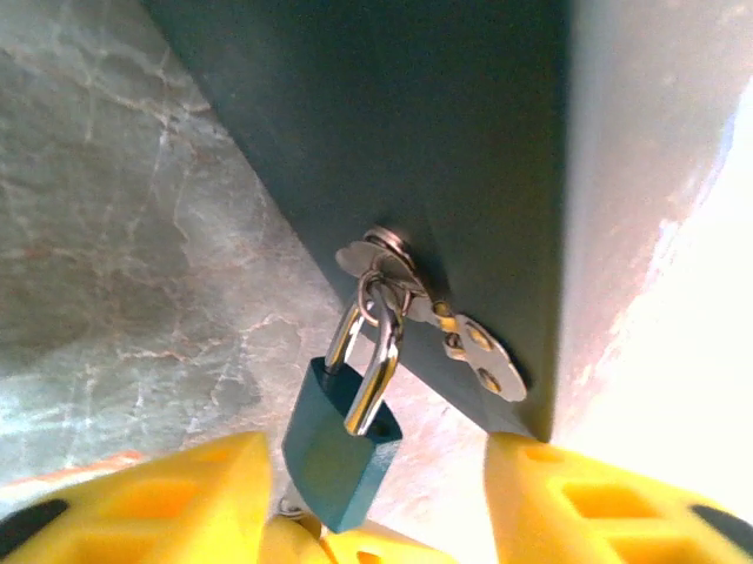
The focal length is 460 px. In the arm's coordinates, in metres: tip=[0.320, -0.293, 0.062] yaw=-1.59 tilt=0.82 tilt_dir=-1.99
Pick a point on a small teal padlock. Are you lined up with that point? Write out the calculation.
Small teal padlock: at (339, 451)
Going straight down, the gripper lands at: (243, 326)
Error right in the image ≈ -0.006 m (as if seen from straight overhead; perspective puts the point's pixel right of the landing spot)
Error up in the image ≈ 0.004 m
Image right, in the arm's axes = (cos(yaw), sin(yaw)) = (cos(-1.59), sin(-1.59)) = (-0.019, -1.000)
Image up, in the arm's axes = (-sin(yaw), cos(yaw)) = (1.000, -0.019)
Move = error right × image right + error up × image up = -0.006 × (-0.019, -1.000) + 0.004 × (1.000, -0.019) = (0.004, 0.006) m
Goal = tip + move = (0.320, -0.293) + (0.004, 0.006) = (0.324, -0.287) m
Distance to move = √(0.004² + 0.006²) = 0.007 m
Lined up (within 0.02 m)? 0.007 < 0.02, so yes
